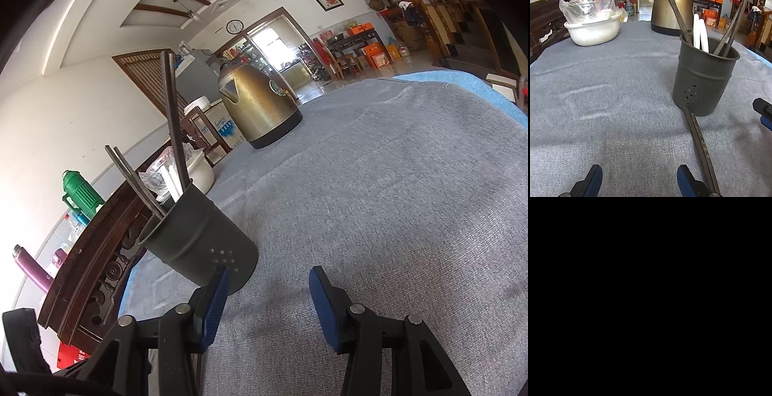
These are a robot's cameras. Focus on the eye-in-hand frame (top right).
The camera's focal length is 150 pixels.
Between the dark utensil holder at 704,79 and the grey tablecloth at 590,120, the distance is 16.2 centimeters.
The scene depth at the dark utensil holder at 704,79 is 17.4 centimeters.
The depth of the spot at 698,32 is 19.1 centimeters.
